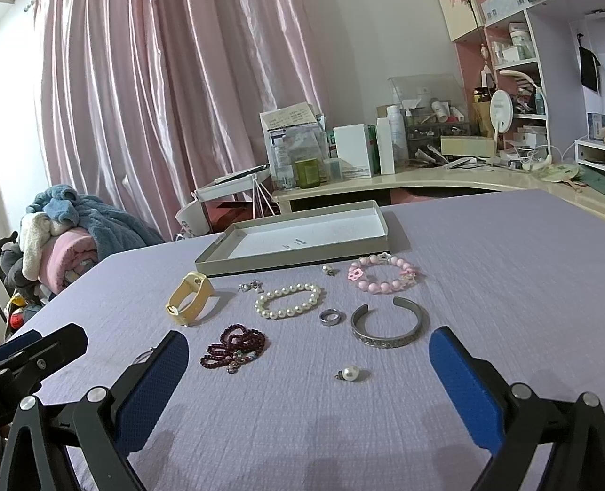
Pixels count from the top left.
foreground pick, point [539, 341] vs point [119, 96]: point [539, 341]
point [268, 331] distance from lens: 29 cm
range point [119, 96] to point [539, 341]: 167 cm
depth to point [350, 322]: 26 cm
